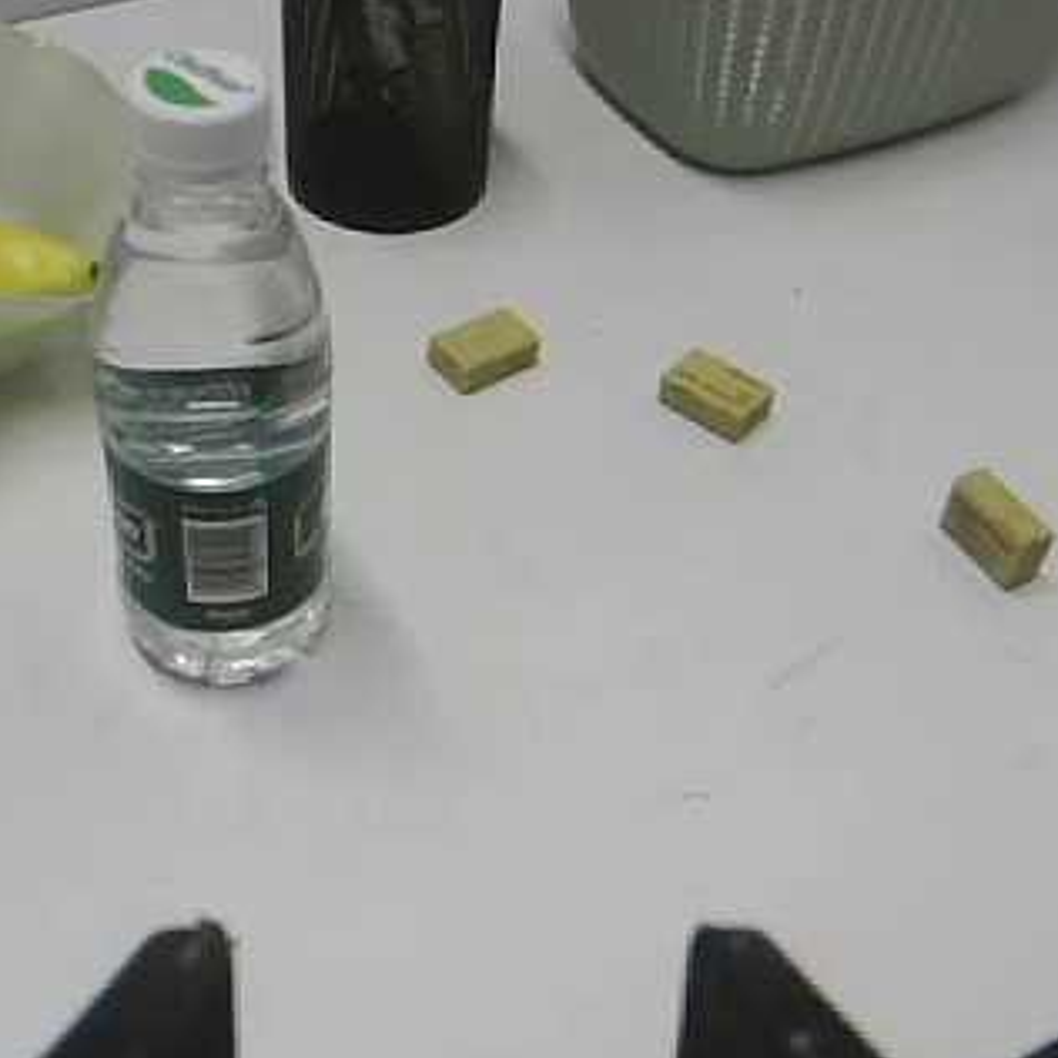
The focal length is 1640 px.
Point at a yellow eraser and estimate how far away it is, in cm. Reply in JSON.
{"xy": [999, 530], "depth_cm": 48.3}
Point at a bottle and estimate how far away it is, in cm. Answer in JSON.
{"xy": [209, 346], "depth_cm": 36.5}
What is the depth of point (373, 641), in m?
0.464
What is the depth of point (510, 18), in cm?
71.1
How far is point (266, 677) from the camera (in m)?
0.452
